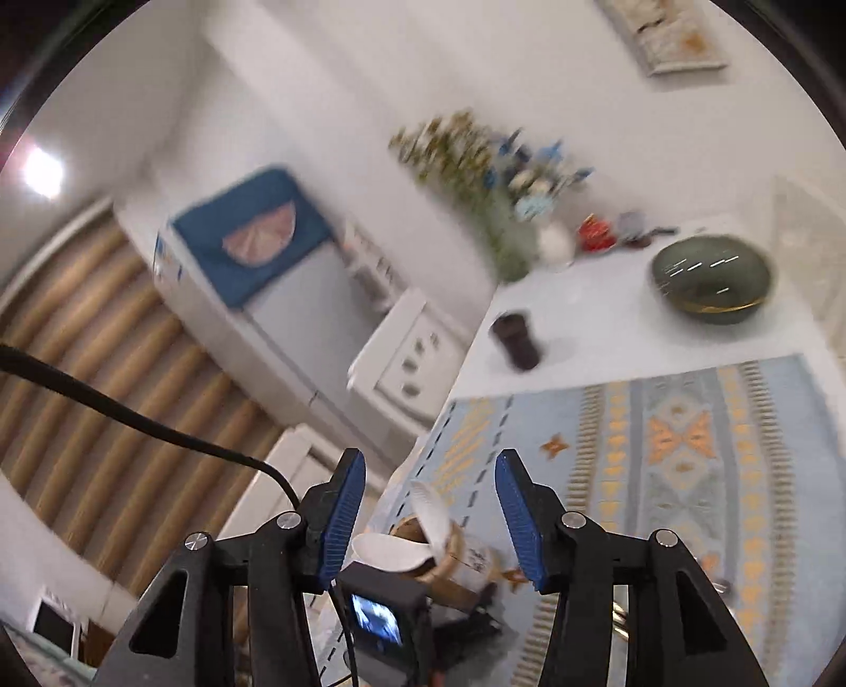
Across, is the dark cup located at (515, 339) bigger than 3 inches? no
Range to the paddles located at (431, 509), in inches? Maybe 11.4 inches.
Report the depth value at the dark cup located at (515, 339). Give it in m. About 0.548 metres.
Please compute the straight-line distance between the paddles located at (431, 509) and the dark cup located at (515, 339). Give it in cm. Estimated: 35.3 centimetres.
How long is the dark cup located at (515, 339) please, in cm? Somewhere around 11.6 centimetres.
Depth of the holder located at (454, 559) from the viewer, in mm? I'd estimate 269 millimetres.
